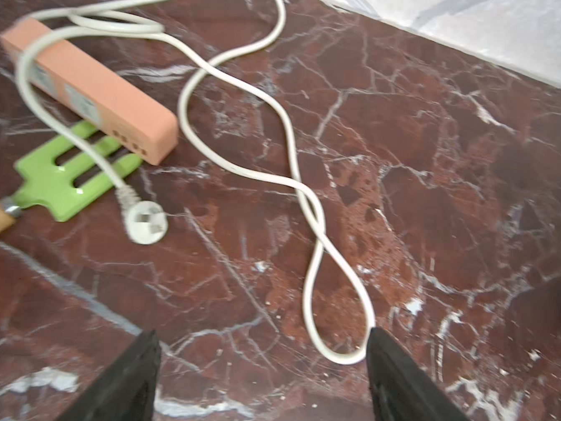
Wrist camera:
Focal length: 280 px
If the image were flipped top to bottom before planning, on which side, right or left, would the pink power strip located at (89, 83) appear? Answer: left
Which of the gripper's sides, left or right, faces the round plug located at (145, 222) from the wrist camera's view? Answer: left
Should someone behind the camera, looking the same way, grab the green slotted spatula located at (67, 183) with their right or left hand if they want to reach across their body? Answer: right
